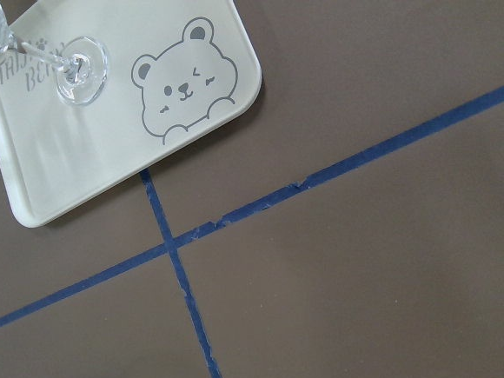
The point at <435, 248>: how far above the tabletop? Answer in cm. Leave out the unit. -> 0.0
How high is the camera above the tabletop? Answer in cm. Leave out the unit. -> 31.6
